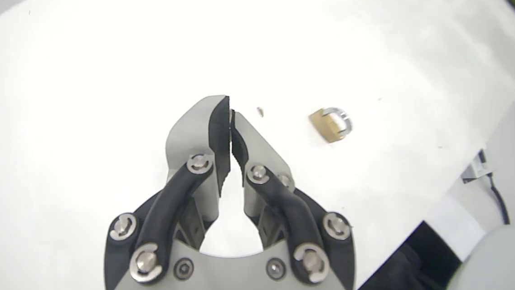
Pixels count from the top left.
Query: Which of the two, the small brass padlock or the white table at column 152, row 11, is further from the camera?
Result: white table
